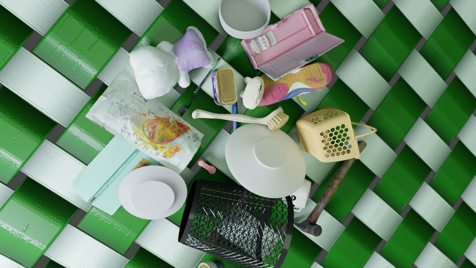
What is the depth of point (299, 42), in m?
0.892
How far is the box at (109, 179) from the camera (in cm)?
86.5
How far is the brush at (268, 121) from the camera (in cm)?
91.5
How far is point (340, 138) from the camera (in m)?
0.874
